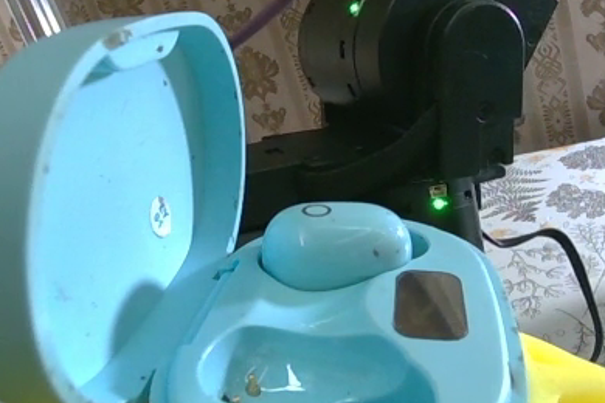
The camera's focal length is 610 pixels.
Question: Which word wrongly describes where the earbud at (320, 247) is relative to the lid, left or right?
Answer: left

Question: If the photo is rotated 180 degrees, on which side of the earbud at (320, 247) does the lid appear, right or left?
Answer: right

